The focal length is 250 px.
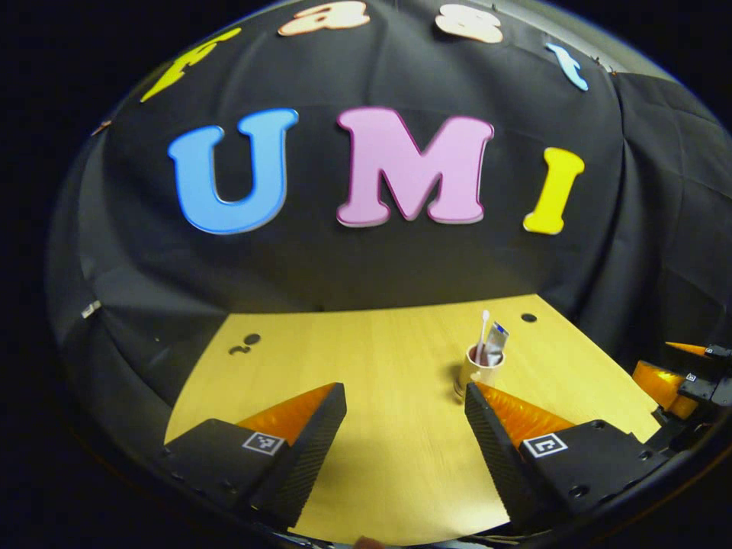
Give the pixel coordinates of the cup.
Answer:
(479, 371)

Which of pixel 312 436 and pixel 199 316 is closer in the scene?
pixel 312 436

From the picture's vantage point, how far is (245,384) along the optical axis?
44.1 cm

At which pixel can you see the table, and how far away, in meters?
[394, 457], 0.283 meters

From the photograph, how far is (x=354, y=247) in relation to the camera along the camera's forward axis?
562mm

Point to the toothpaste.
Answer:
[494,344]

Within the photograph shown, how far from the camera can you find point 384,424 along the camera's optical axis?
0.354 m

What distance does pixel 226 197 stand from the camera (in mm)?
450

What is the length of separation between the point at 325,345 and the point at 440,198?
1.549 ft

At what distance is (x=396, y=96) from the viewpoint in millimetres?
355

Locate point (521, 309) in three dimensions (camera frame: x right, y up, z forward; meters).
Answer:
(0.489, -0.125, 0.656)

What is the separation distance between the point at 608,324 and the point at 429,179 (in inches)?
30.62

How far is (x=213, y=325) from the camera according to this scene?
64.7cm

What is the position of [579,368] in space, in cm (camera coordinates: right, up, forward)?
(52.5, -27.4, 39.5)

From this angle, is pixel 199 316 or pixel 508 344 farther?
pixel 199 316

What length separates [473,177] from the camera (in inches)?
18.10

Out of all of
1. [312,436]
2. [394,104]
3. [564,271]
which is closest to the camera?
[312,436]

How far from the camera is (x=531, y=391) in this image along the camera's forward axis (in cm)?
37.1

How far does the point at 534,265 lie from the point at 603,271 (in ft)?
0.967

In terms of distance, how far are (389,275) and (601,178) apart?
0.738 metres
